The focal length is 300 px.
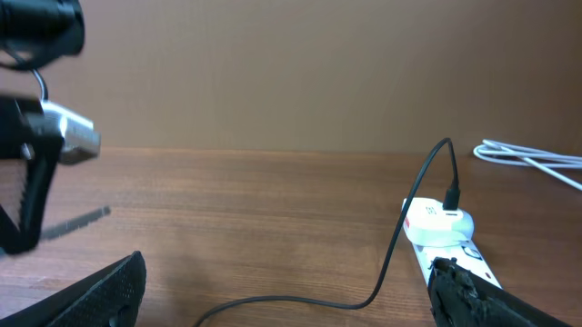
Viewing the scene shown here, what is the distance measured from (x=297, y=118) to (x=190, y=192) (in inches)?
10.27

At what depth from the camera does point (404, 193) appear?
1.588 feet

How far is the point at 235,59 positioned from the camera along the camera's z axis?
1.884 feet

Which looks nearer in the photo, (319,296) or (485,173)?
(319,296)

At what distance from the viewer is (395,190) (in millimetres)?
490

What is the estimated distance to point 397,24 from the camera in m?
0.522

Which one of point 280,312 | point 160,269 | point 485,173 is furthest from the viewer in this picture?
point 485,173

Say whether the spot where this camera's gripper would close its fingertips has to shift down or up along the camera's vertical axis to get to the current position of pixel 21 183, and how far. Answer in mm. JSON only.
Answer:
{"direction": "up", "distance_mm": 22}

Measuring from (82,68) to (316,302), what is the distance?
2.134ft

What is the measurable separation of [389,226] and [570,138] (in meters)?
0.474

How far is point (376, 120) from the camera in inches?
23.66

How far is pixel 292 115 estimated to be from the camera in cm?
61.3

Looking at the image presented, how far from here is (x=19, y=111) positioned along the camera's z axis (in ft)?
0.605

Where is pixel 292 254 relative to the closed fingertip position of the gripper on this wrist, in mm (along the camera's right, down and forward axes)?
(5, 77, 264)

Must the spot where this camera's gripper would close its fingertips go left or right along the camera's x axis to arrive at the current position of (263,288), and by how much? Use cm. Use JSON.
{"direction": "left", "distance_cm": 2.6}

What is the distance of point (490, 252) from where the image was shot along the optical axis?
14.06 inches

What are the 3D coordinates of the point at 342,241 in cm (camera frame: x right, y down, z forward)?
(7.0, 10.1, 38.0)

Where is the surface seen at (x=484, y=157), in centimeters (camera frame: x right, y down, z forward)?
(39.4, -1.0, 58.8)

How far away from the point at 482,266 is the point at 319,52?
42.8 cm

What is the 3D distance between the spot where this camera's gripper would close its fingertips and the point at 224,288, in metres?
0.251

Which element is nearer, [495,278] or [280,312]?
[280,312]

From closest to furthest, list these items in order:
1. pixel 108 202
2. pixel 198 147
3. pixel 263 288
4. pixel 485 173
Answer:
1. pixel 263 288
2. pixel 108 202
3. pixel 485 173
4. pixel 198 147

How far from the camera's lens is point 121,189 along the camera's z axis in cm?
50.7

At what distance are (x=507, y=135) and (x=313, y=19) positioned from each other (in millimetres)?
451

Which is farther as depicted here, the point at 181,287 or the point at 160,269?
the point at 160,269

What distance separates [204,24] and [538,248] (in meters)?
0.624

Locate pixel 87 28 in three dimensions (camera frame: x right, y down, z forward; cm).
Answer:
(-39.5, -26.4, 57.5)
